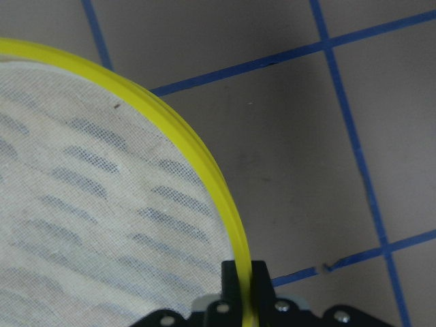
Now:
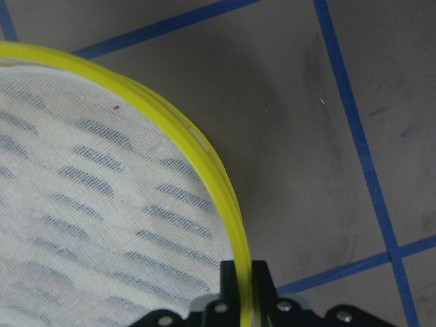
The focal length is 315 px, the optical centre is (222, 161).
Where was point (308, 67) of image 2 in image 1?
hidden
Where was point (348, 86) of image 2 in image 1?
hidden
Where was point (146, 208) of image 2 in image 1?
moved
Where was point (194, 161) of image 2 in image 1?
moved
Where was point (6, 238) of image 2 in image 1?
out of view
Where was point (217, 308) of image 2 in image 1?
on the gripper
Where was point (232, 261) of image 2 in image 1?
on the gripper
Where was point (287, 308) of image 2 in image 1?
on the gripper
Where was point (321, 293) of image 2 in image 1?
out of view
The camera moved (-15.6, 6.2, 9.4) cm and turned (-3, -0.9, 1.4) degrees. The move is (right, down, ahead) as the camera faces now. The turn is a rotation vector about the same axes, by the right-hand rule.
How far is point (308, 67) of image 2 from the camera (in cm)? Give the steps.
Match in image 1: hidden, so can't triangulate
Depth ≈ 25.3 cm
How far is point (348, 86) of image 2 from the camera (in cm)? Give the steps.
Match in image 1: hidden, so can't triangulate
Depth ≈ 25.4 cm
